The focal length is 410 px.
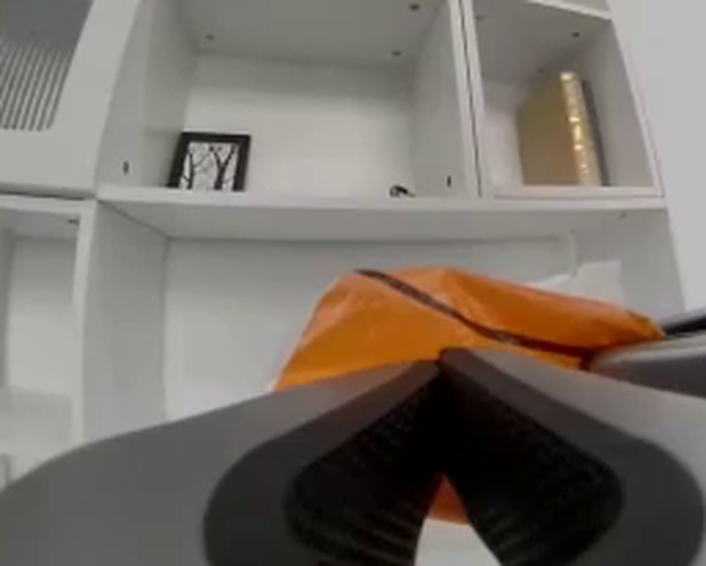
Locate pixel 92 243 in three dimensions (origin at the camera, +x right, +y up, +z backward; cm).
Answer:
(-25.8, 2.7, -38.7)

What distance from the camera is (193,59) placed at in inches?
23.94

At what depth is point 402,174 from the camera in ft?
2.168

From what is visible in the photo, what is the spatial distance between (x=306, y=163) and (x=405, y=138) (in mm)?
174

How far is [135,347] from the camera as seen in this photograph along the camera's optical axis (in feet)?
1.674

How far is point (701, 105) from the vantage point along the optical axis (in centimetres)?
77.7

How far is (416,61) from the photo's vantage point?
0.605 metres

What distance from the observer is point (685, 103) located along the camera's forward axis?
769 mm

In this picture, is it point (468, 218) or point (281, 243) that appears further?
point (281, 243)

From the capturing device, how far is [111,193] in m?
0.391

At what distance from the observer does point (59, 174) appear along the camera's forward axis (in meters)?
0.368

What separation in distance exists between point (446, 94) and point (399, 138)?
0.194m

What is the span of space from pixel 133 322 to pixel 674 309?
694 mm

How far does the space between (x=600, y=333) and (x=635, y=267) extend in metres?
0.524

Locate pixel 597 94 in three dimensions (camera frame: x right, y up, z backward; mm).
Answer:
(389, 284, -537)

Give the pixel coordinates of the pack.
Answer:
[460,309]

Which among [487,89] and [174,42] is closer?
[174,42]

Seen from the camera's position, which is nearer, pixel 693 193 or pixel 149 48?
pixel 149 48
